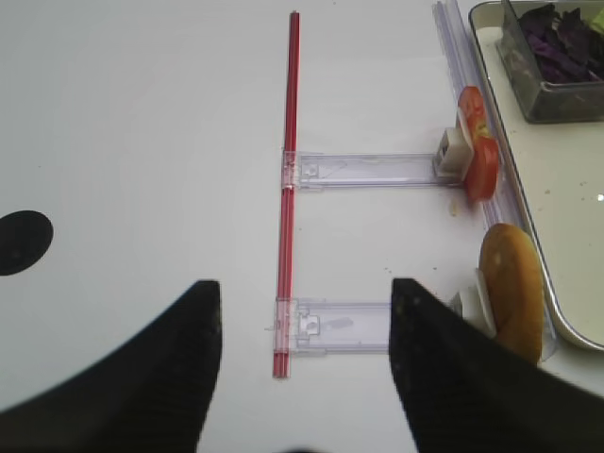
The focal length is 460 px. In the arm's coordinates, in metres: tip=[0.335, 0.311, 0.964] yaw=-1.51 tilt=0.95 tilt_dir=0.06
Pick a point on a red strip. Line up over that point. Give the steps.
Red strip: pixel (286, 243)
Going straight down, the gripper lands at: (303, 426)
Gap right in the image ≈ -0.012 m
Gap up in the image ≈ 0.133 m
Image right, in the arm's axes = (cos(yaw), sin(yaw)) = (cos(-1.51), sin(-1.51)) = (0.061, -0.998)
Image up, in the arm's axes = (-sin(yaw), cos(yaw)) = (0.998, 0.061)
Move = gap right × image right + gap up × image up = -0.012 × (0.061, -0.998) + 0.133 × (0.998, 0.061) = (0.132, 0.020) m
New position = tip + move = (0.335, 0.311) + (0.132, 0.020) = (0.467, 0.331) m
Distance to move = √(0.132² + 0.020²) = 0.134 m
Lined up before the move (within 0.02 m)? 0.134 ≥ 0.02, so no
